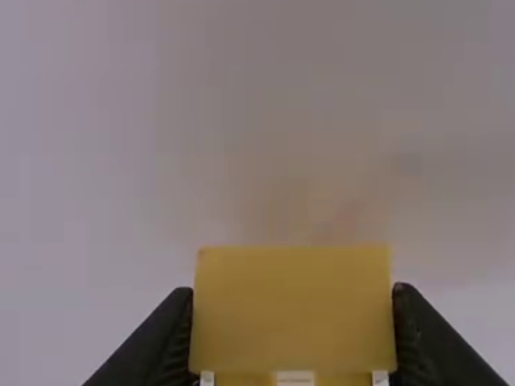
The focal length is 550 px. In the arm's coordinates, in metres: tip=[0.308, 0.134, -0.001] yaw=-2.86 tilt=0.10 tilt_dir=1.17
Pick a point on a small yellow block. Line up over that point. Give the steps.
Small yellow block: at (291, 334)
Spot straight below the gripper: (293, 316)
Error right in the image ≈ 0.000 m
Error up in the image ≈ 0.004 m
Image right, in the arm's axes = (cos(yaw), sin(yaw)) = (cos(-2.86), sin(-2.86)) = (-0.961, -0.278)
Image up, in the arm's axes = (-sin(yaw), cos(yaw)) = (0.278, -0.961)
Move = error right · image right + error up · image up = 0.000 · (-0.961, -0.278) + 0.004 · (0.278, -0.961) = (0.001, -0.004) m
Goal = tip + move = (0.308, 0.134) + (0.001, -0.004) = (0.309, 0.130) m
Distance to move = √(0.001² + (-0.004)²) = 0.004 m
Already lined up (within 0.02 m)? 0.004 < 0.02, so yes
